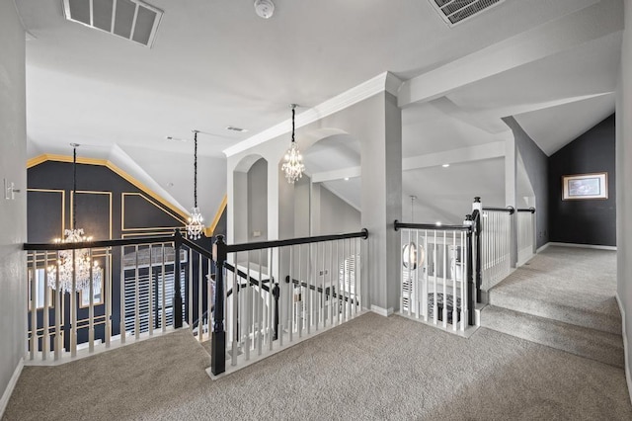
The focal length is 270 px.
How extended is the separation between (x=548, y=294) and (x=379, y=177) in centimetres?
213

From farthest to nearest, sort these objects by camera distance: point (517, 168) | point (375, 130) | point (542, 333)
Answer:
1. point (517, 168)
2. point (375, 130)
3. point (542, 333)

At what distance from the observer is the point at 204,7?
1979 mm

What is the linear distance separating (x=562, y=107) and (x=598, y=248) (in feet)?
11.7

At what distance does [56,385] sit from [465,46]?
162 inches

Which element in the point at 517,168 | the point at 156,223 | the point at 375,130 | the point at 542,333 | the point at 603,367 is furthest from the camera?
the point at 156,223

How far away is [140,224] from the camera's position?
7.71 meters

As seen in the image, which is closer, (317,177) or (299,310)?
(299,310)

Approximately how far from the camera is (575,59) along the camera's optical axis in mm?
2289

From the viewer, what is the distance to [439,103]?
3.59 meters

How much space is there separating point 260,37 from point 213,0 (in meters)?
0.47

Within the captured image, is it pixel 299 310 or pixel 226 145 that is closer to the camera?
pixel 299 310

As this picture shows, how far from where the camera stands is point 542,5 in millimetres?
1978

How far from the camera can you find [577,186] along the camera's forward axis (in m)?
5.83

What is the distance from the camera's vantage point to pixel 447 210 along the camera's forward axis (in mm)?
6770

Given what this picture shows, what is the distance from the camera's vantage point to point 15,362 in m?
1.84

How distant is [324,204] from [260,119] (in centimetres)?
429

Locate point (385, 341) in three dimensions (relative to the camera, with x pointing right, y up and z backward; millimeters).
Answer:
(612, -1150, -2379)

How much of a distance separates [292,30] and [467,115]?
2776mm

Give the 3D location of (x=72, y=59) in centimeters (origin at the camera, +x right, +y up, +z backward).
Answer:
(-238, 147, -265)

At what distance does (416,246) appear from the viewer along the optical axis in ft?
9.95

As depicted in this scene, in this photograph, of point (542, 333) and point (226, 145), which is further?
point (226, 145)

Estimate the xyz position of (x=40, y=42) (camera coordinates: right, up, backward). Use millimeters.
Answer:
(-2400, 1461, -2361)
